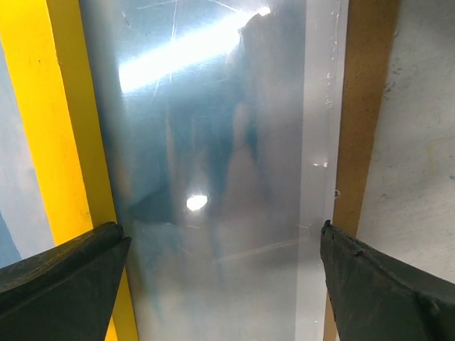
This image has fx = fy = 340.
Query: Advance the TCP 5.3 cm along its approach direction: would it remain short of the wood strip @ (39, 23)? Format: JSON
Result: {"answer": false}
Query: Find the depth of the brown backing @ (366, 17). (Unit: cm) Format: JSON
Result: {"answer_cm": 11.9}
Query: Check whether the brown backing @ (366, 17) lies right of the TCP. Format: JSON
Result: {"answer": true}
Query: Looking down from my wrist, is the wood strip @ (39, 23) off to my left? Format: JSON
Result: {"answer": true}
